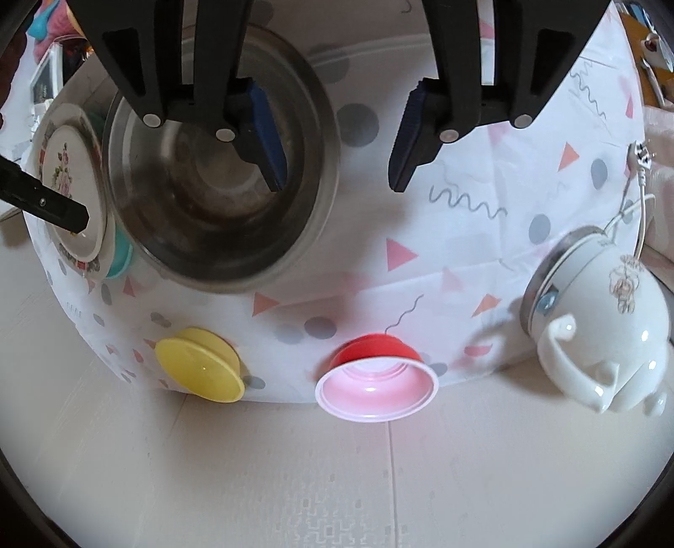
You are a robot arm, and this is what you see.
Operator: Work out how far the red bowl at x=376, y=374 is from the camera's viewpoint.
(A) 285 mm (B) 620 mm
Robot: A
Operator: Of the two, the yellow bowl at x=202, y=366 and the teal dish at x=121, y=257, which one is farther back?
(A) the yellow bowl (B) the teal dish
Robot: A
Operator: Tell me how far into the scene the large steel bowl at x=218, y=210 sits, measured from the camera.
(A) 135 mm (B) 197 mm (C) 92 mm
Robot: B
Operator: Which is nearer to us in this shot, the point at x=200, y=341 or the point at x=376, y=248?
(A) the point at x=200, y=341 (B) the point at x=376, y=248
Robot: B
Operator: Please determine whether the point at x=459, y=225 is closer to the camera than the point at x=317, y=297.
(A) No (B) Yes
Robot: B
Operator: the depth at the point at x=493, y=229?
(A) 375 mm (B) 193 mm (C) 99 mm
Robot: B
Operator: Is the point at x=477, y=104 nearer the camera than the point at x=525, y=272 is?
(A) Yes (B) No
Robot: A
